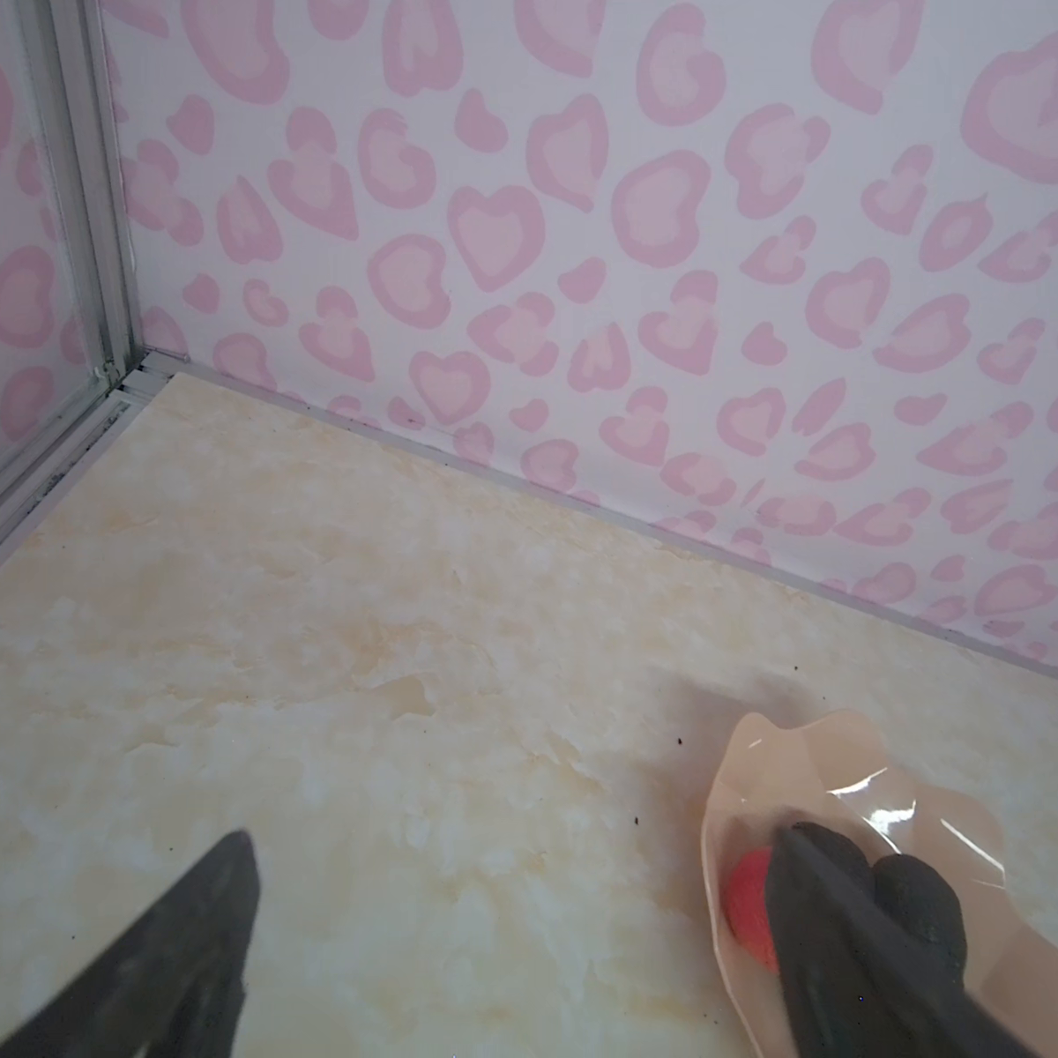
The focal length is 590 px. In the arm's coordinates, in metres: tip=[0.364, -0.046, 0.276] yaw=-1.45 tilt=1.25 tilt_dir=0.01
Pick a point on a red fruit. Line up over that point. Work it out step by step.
Red fruit: pixel (742, 890)
Where the gripper would land: (323, 1052)
Offset right in the picture ≈ 0.210 m
Offset up in the picture ≈ 0.064 m
Picture right, in the arm's axes = (cos(yaw), sin(yaw)) = (cos(-1.45), sin(-1.45)) = (0.121, -0.993)
Picture up, in the arm's axes = (-sin(yaw), cos(yaw)) = (0.993, 0.121)
Move = offset right × picture right + offset up × picture up = 0.210 × (0.121, -0.993) + 0.064 × (0.993, 0.121) = (0.089, -0.201) m
Target = tip + move = (0.364, -0.046) + (0.089, -0.201) = (0.453, -0.247) m
Length of the move = √(0.089² + (-0.201)²) = 0.220 m
Lined up before moving (within 0.02 m)? 0.220 ≥ 0.02, so no
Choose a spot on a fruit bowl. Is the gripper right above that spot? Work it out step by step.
Fruit bowl: pixel (819, 773)
Where the gripper would land: (323, 1052)
Offset right in the picture ≈ 0.307 m
Offset up in the picture ≈ 0.143 m
Picture right, in the arm's axes = (cos(yaw), sin(yaw)) = (cos(-1.45), sin(-1.45)) = (0.121, -0.993)
Picture up, in the arm's axes = (-sin(yaw), cos(yaw)) = (0.993, 0.121)
Move = offset right × picture right + offset up × picture up = 0.307 × (0.121, -0.993) + 0.143 × (0.993, 0.121) = (0.179, -0.288) m
Target = tip + move = (0.364, -0.046) + (0.179, -0.288) = (0.543, -0.334) m
Length of the move = √(0.179² + (-0.288)²) = 0.339 m
Lined up (within 0.02 m)? 0.339 ≥ 0.02, so no
